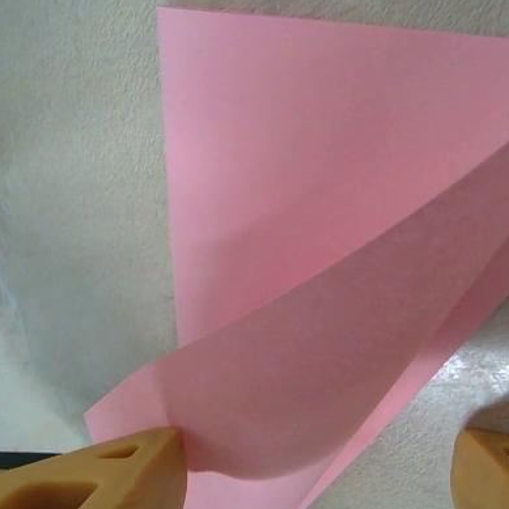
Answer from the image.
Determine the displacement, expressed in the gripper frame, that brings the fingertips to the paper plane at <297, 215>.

Left: 0.5 cm, up: 4.0 cm and forward: 1.5 cm.

